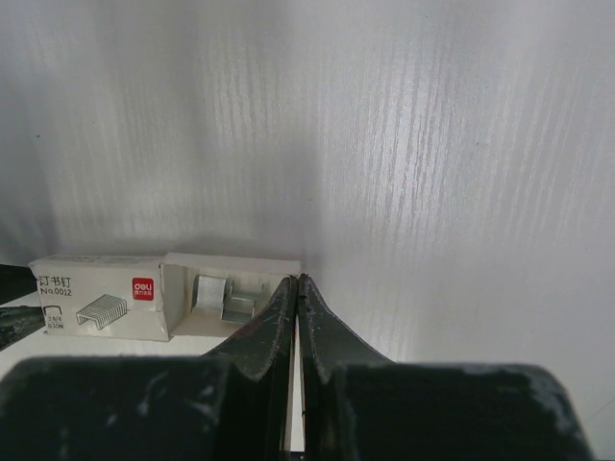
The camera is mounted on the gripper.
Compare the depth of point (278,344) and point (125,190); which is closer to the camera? point (278,344)
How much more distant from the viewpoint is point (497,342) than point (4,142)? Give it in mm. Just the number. 27
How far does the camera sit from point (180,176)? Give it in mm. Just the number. 144
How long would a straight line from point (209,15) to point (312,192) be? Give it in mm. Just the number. 70
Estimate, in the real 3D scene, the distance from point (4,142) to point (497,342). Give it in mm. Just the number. 217
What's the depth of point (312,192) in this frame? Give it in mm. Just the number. 145
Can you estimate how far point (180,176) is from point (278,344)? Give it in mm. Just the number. 87
